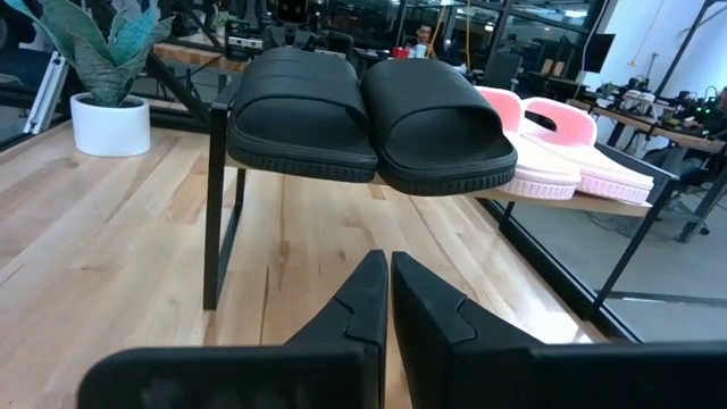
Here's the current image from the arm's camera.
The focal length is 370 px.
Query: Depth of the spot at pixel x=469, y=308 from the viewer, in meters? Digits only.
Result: 0.071
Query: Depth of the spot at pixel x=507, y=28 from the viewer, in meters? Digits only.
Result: 4.121
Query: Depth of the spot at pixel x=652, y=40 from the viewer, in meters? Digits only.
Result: 3.420
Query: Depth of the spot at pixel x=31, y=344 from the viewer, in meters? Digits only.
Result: 0.259
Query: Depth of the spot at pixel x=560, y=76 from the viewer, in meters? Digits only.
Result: 3.798
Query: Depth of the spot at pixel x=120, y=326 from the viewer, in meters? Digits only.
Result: 0.287
